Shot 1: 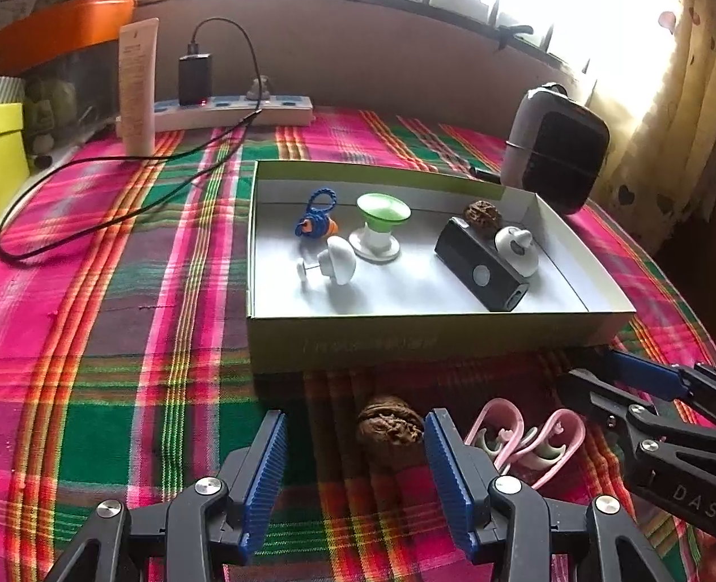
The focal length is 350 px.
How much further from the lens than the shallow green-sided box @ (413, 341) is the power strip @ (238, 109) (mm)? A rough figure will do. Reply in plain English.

Looks like 216 mm.

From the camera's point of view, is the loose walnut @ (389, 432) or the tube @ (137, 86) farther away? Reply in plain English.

Farther: the tube

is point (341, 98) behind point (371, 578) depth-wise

Yes.

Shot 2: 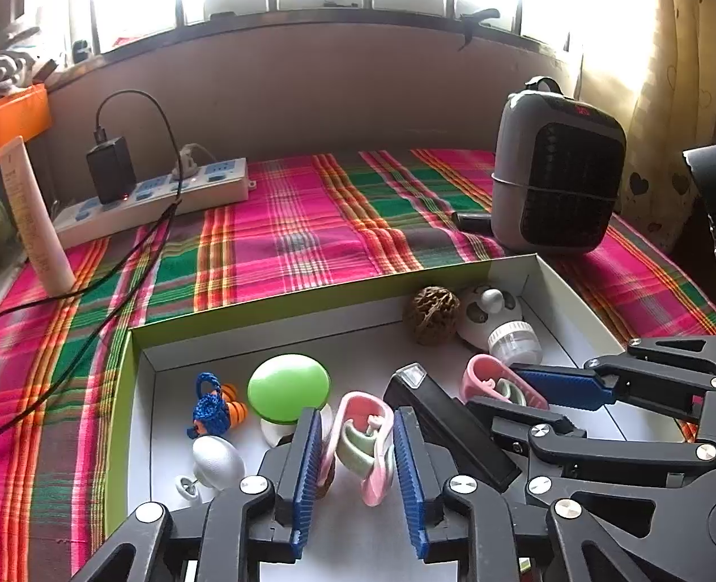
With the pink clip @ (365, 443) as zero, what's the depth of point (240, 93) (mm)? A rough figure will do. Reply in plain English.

324 mm farther.

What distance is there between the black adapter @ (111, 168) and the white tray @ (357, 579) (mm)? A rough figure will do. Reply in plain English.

Straight line: 403 mm.

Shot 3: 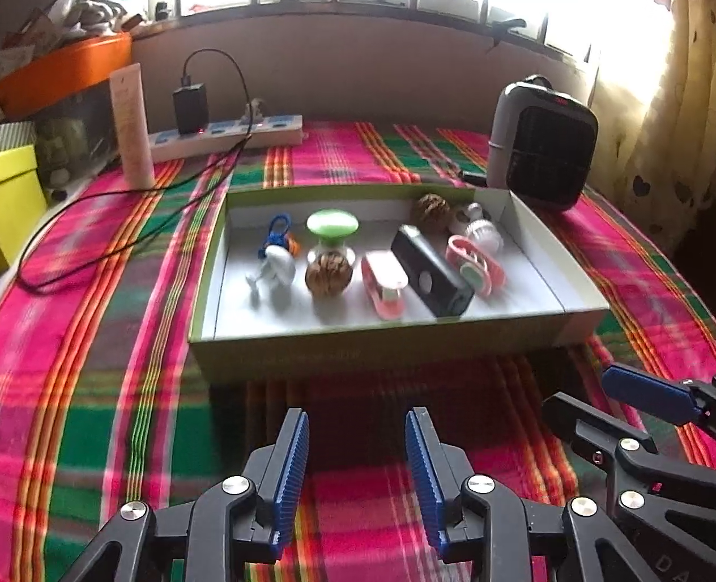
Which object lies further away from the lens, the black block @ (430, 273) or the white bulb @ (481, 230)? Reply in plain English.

Farther: the white bulb

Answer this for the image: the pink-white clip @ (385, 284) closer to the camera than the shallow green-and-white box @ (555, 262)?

Yes.

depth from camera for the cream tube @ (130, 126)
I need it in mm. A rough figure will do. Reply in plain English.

Depth: 278 mm.

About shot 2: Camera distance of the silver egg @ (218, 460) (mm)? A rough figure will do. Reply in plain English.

Looks like 112 mm.

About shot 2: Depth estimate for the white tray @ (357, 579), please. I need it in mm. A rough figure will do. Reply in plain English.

Somewhere near 96 mm.

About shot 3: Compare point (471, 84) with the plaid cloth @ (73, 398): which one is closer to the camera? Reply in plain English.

The plaid cloth @ (73, 398) is closest.

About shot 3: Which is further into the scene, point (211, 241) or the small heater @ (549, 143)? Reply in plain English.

Farther: the small heater @ (549, 143)

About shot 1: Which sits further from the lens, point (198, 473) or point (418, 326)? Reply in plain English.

Point (418, 326), by depth.

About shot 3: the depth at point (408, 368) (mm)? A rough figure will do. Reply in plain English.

Approximately 178 mm.

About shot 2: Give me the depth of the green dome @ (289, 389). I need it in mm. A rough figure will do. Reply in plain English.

130 mm, roughly.

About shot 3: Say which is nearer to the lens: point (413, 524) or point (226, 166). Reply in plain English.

Point (413, 524) is closer.

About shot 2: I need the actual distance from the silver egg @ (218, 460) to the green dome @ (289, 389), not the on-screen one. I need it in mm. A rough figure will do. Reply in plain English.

Approximately 40 mm.

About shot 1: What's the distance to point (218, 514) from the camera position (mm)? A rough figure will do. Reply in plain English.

Depth: 64 mm.

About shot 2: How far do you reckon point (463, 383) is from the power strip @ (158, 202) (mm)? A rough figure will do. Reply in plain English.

About 321 mm, straight-line.

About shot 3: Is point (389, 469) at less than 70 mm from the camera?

No.

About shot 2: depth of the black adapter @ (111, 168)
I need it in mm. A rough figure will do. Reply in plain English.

287 mm or so.

